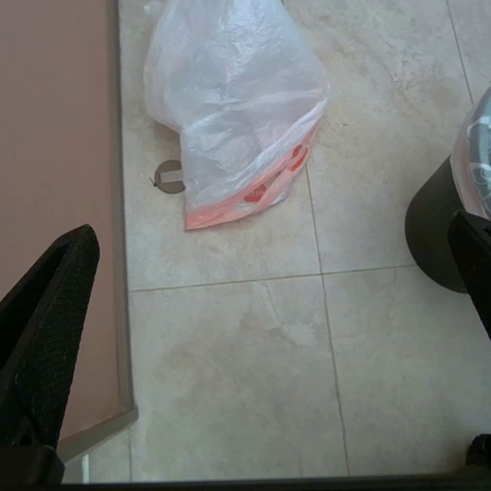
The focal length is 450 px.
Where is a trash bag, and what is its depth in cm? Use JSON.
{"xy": [235, 82], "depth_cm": 61.9}
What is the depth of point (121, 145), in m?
0.720
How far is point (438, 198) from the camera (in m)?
0.566
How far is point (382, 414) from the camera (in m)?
0.634
